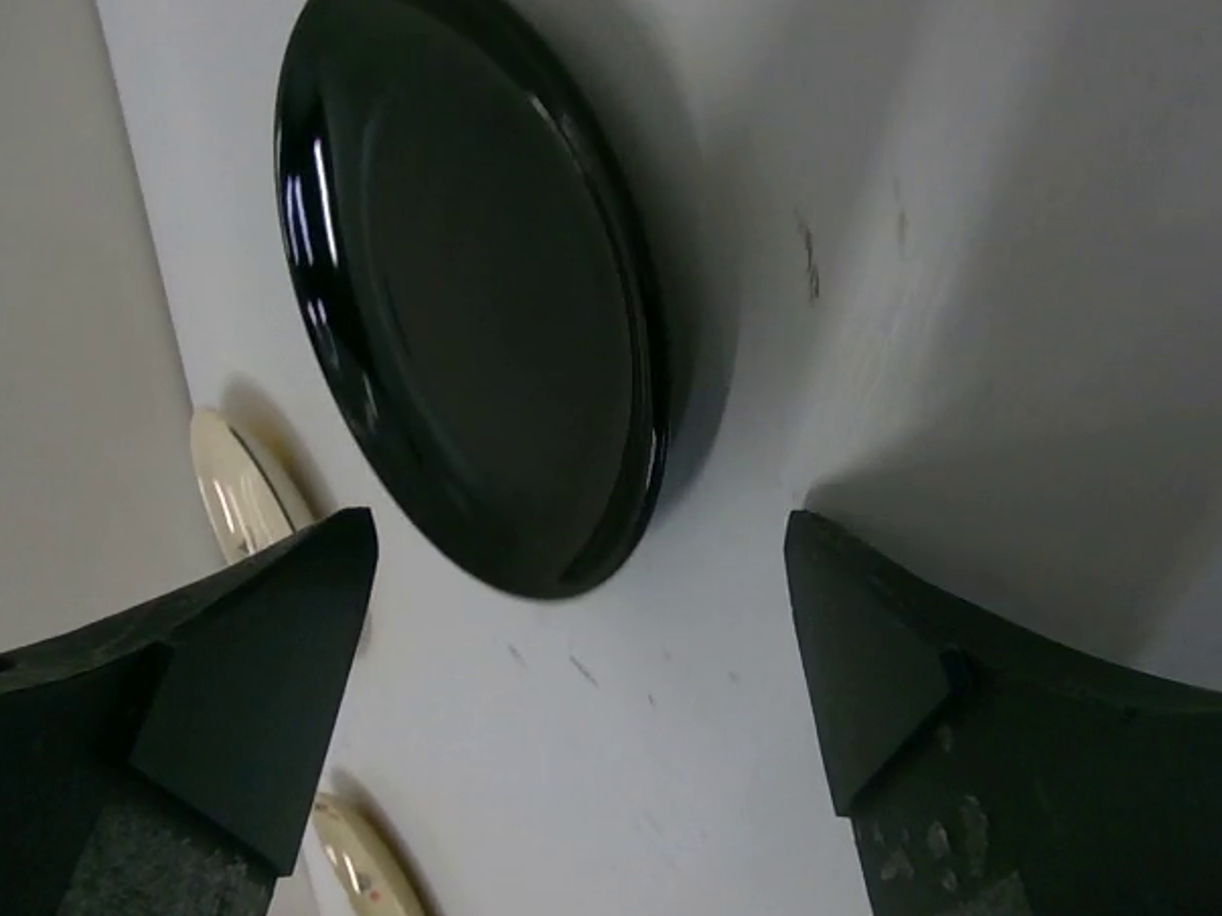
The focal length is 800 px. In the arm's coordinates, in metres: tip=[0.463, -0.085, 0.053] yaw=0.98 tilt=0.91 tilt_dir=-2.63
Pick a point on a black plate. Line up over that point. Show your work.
Black plate: at (465, 244)
Where the gripper would land: (656, 492)
Gap right in the picture ≈ -0.066 m
Gap up in the picture ≈ 0.037 m
Picture right, in the arm's axes = (cos(yaw), sin(yaw)) = (cos(0.98), sin(0.98)) = (0.557, 0.830)
Picture up, in the arm's axes = (-sin(yaw), cos(yaw)) = (-0.830, 0.557)
Move = gap right · picture right + gap up · picture up = -0.066 · (0.557, 0.830) + 0.037 · (-0.830, 0.557) = (-0.067, -0.034) m
Goal = tip + move = (0.463, -0.085) + (-0.067, -0.034) = (0.396, -0.119) m
Length of the move = √((-0.067)² + (-0.034)²) = 0.075 m
Already lined up (within 0.02 m)? 0.075 ≥ 0.02, so no
